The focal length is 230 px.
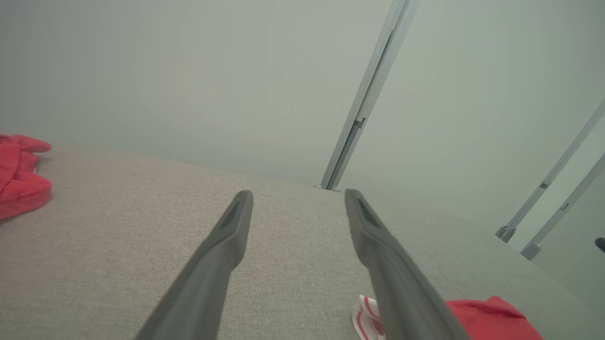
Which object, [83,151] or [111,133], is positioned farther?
[111,133]

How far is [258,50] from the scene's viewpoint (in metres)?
0.572

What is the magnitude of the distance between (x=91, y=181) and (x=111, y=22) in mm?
428

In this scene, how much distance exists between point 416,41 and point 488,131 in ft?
1.467

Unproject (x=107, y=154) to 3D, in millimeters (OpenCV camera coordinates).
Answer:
(-309, -42, 356)

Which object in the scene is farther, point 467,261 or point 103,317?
point 467,261

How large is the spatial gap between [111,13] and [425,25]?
30.71 inches

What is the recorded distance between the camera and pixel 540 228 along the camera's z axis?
0.950 meters

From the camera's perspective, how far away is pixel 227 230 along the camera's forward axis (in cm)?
8.1

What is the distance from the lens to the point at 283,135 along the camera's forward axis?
0.687 meters

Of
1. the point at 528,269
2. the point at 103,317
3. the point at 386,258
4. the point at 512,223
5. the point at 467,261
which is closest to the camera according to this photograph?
the point at 386,258

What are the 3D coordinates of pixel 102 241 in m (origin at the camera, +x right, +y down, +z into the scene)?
(-0.189, 0.057, 0.212)

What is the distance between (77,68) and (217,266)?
71.7 centimetres

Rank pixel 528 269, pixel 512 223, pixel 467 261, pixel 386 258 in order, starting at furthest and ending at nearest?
pixel 512 223 > pixel 528 269 > pixel 467 261 > pixel 386 258

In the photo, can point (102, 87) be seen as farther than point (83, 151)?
Yes

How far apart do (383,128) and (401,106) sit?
87 mm

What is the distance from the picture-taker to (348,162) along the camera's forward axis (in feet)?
2.592

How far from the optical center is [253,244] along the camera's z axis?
26.9 cm

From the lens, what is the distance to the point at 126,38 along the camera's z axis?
0.500 metres

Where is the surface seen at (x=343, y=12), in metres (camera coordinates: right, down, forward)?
(0.104, -0.426, 0.572)

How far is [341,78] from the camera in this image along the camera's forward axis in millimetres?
646

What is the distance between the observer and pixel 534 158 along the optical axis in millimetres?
912

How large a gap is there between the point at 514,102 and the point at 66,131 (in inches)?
54.10
